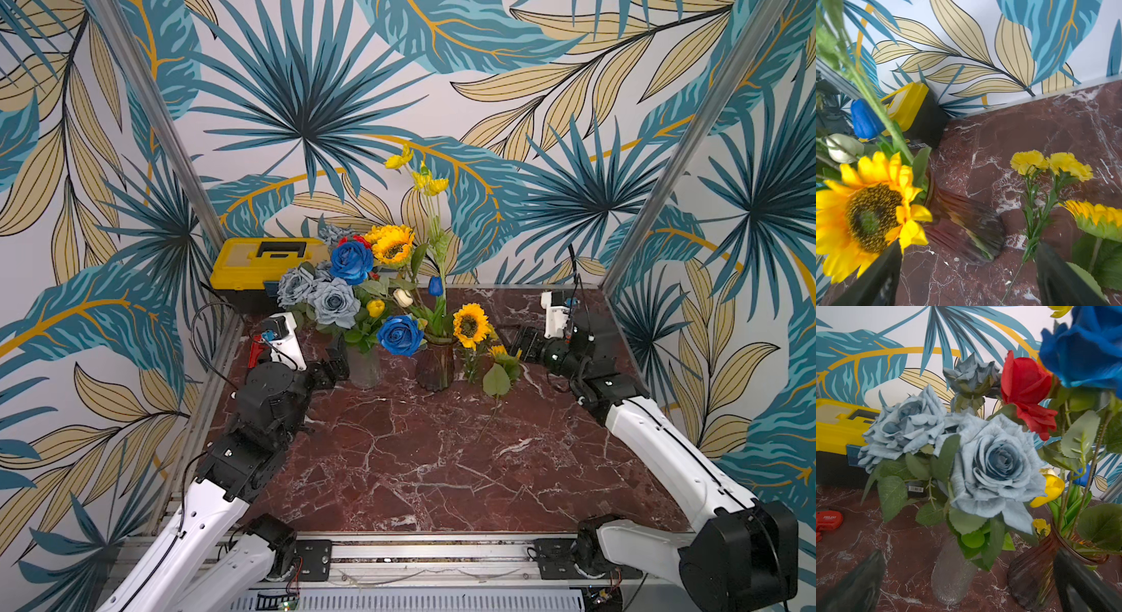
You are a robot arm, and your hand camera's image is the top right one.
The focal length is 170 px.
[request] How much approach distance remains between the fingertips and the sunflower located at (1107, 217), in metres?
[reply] 0.096
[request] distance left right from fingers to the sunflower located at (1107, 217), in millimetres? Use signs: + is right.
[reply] 175
